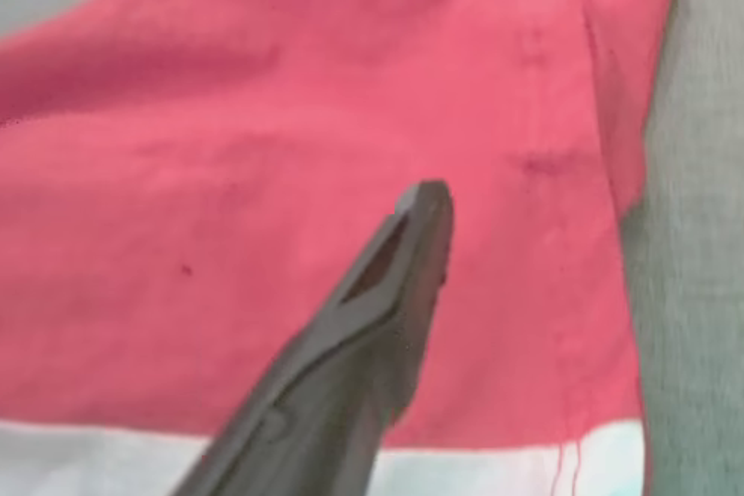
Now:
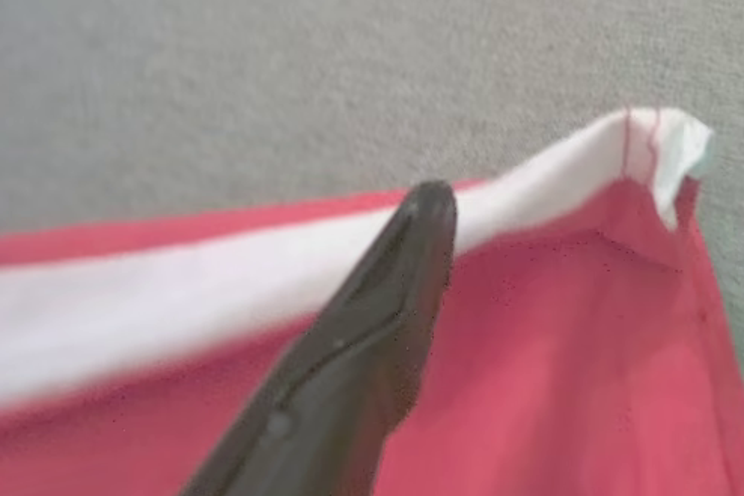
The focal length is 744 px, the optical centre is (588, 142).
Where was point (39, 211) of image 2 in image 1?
out of view
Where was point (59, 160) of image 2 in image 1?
out of view
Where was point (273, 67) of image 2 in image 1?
out of view
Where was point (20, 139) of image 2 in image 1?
out of view
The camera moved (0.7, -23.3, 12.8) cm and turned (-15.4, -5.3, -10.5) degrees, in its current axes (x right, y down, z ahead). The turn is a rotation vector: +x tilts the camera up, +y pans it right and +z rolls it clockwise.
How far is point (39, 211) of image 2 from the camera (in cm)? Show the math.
Match in image 1: out of view, so can't triangulate
Depth ≈ 17.1 cm
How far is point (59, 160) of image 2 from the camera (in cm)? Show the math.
Match in image 1: out of view, so can't triangulate
Depth ≈ 17.9 cm
